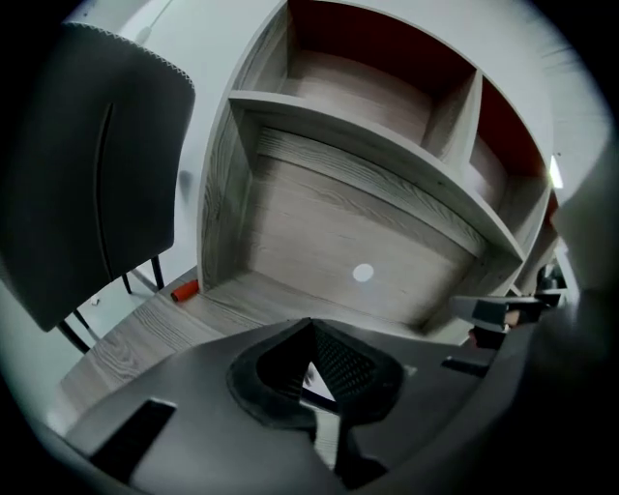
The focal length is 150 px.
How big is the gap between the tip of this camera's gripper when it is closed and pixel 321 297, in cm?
27.3

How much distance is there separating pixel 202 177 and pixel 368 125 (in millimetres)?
214

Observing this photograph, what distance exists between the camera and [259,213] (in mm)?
310

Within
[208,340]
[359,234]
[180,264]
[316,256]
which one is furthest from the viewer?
[180,264]

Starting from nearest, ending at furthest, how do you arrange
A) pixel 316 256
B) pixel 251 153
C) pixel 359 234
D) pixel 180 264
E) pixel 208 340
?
pixel 208 340
pixel 251 153
pixel 359 234
pixel 316 256
pixel 180 264

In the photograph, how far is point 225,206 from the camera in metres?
0.231

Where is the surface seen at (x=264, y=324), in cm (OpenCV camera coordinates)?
(-8.4, 14.4, 24.9)

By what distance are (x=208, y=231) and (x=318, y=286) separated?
271mm

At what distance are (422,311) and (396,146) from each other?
0.448m

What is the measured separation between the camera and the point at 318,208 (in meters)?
0.290

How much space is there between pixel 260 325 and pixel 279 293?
98mm

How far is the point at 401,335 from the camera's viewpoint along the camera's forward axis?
32.8 cm

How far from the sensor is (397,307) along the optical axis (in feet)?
1.170

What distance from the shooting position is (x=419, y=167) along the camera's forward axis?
15.0 centimetres

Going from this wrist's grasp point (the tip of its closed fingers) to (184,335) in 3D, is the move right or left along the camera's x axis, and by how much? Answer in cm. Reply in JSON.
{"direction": "left", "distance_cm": 20.3}

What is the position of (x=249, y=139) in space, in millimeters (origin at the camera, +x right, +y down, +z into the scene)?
(-103, -185, 206)

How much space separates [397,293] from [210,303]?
43.4 centimetres

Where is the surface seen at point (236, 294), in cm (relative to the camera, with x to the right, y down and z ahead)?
(-15.5, 10.0, 28.4)

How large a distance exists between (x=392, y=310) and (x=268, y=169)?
0.472 m

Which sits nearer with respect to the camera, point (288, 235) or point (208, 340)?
point (208, 340)

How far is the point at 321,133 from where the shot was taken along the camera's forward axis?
187 millimetres

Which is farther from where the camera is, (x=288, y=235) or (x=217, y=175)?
(x=288, y=235)

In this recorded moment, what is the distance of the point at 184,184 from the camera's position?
11.96 inches

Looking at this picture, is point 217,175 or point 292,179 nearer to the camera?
point 217,175

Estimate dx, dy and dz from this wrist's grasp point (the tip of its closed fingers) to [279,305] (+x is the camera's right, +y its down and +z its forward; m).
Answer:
(-0.074, 0.074, 0.192)

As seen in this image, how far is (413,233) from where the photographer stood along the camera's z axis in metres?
0.281

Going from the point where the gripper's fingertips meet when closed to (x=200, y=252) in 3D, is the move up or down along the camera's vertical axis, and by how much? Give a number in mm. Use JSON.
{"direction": "up", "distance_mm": 44}
